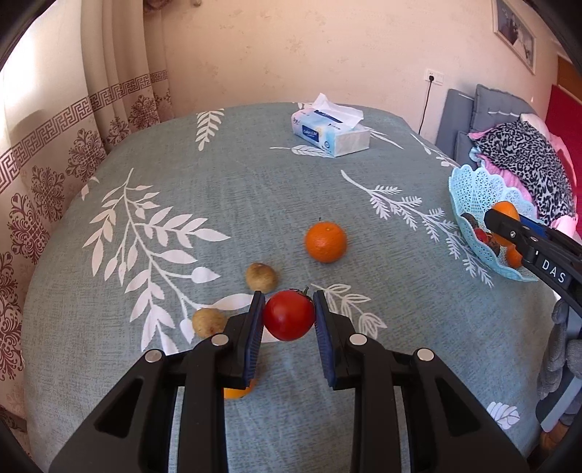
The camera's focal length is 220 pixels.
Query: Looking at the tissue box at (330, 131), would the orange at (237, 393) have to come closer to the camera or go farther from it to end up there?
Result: farther
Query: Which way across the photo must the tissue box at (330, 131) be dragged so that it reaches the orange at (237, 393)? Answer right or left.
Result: left
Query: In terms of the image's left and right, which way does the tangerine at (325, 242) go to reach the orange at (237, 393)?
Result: left
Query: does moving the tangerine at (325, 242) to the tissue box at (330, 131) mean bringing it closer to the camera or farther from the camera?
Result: farther
